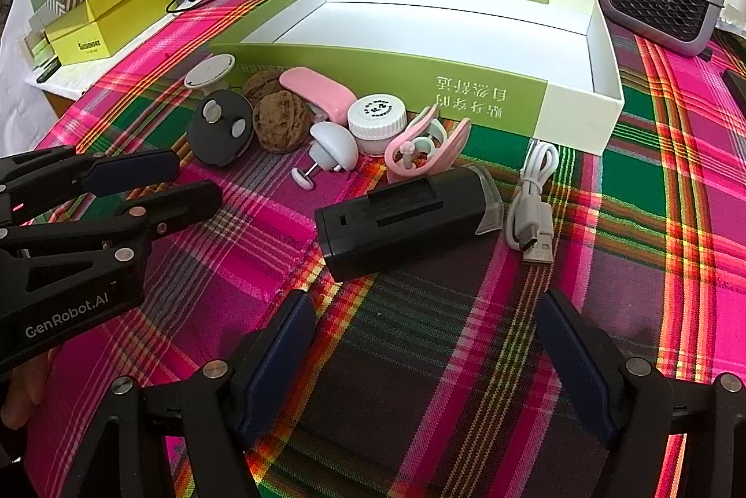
Pushing the pink clip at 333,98 to the plaid cloth at 426,438 moves it, in depth from the camera, closer
Vertical direction in the photo, the pink clip to the plaid cloth at 426,438: down.
Pushing the white round lid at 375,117 to the plaid cloth at 426,438 moves it, in depth from the camera, closer
The way the plaid cloth at 426,438 must go, vertically in the frame, to land at the white round lid is up.
